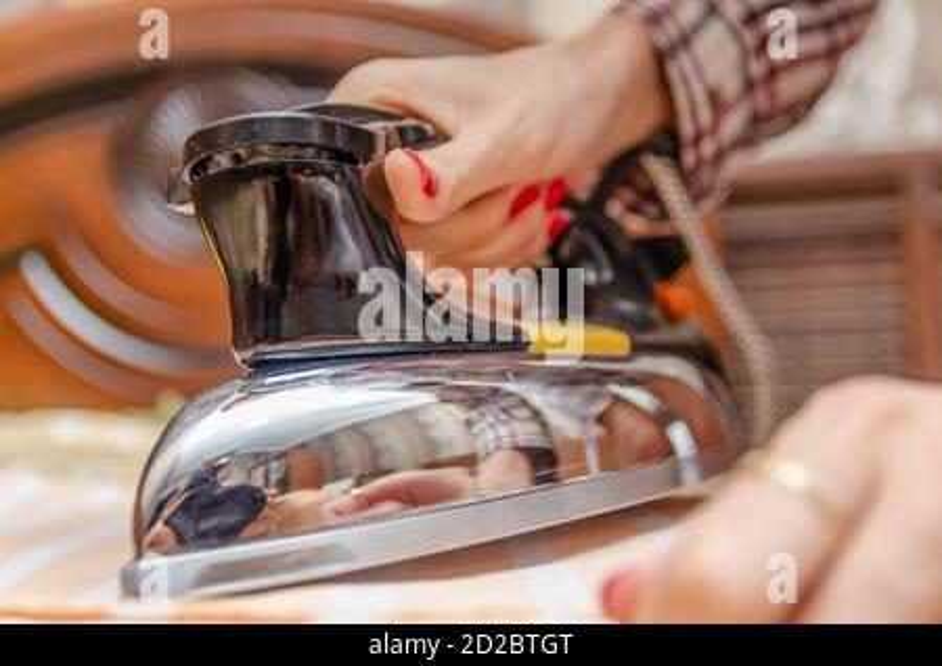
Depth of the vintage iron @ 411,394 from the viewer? Roughly 0.562 meters
